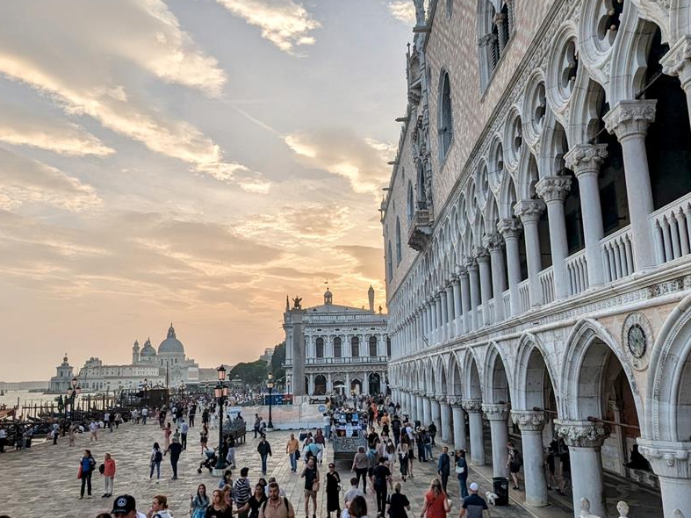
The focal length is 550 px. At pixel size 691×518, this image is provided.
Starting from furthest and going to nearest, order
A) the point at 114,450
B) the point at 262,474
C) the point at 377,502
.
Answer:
1. the point at 114,450
2. the point at 262,474
3. the point at 377,502

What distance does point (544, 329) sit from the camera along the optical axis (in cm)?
1133

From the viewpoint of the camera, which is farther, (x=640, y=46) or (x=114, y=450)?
(x=114, y=450)

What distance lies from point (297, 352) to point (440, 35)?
34.1 m

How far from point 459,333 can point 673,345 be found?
13.3 m

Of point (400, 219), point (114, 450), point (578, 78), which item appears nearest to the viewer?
point (578, 78)

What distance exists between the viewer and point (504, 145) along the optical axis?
43.1 feet

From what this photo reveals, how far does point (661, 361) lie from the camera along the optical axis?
23.1 ft

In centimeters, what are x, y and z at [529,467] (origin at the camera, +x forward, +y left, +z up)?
(1324, -452, -513)

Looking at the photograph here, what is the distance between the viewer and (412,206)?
111 feet

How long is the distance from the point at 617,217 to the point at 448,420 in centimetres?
1411

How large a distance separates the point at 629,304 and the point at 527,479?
728 centimetres

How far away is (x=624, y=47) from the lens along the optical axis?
7792 millimetres

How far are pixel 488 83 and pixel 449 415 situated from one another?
15634 millimetres

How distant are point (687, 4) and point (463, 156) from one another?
11.9m

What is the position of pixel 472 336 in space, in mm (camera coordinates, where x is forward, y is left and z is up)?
(17537, -4117, -2515)

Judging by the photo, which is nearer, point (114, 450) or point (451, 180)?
point (451, 180)

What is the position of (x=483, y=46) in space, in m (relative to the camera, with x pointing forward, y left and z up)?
(16.01, -4.00, 6.10)

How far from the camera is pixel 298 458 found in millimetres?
21227

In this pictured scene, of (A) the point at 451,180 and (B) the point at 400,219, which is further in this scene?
(B) the point at 400,219

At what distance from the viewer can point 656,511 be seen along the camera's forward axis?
12090mm

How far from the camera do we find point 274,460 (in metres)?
22.8

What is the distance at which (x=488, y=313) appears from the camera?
16.2 metres
